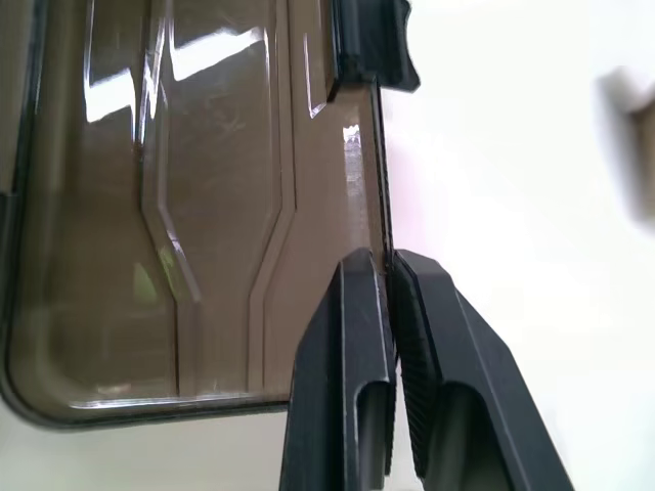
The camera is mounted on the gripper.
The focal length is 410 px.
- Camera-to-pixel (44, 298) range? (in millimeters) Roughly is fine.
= 93
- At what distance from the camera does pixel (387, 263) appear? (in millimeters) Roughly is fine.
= 91
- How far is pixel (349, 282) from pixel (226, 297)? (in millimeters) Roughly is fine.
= 42
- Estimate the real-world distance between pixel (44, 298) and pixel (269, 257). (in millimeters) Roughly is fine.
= 54
